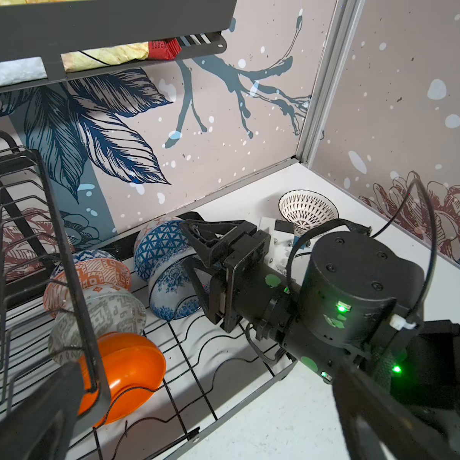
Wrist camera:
Input: Would a gripper starting at the right edge of the image have more or less risk of hitting the orange-patterned bowl seen at (101, 270) than one at the left edge?
Output: less
Input: Moving sideways, through which edge could the orange-patterned bowl seen at (101, 270) leave the frame only after the longer trip: left or right?
Output: right
